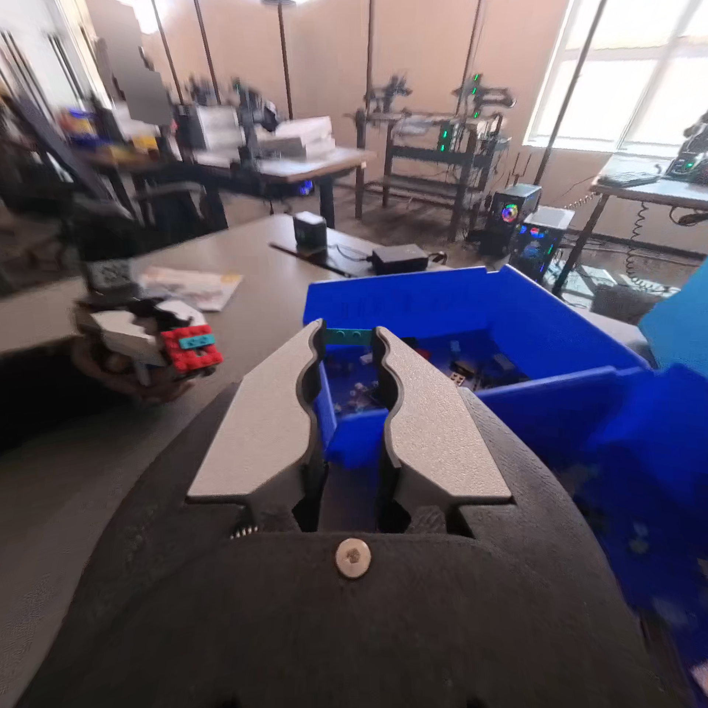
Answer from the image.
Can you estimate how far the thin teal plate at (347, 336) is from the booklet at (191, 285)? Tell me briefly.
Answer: Around 52.7 cm.
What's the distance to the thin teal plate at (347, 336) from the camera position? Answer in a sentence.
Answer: I'd estimate 14.1 cm.
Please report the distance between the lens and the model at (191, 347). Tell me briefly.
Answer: Looks like 21.7 cm.
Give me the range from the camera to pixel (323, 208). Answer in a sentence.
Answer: It's about 161.7 cm away.
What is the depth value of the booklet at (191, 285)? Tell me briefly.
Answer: Around 55.7 cm.
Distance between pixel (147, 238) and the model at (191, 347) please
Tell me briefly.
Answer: Approximately 147.2 cm.
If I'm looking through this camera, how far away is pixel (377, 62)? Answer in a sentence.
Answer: It's 324.0 cm away.
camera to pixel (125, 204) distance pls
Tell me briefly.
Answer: About 251.3 cm from the camera.
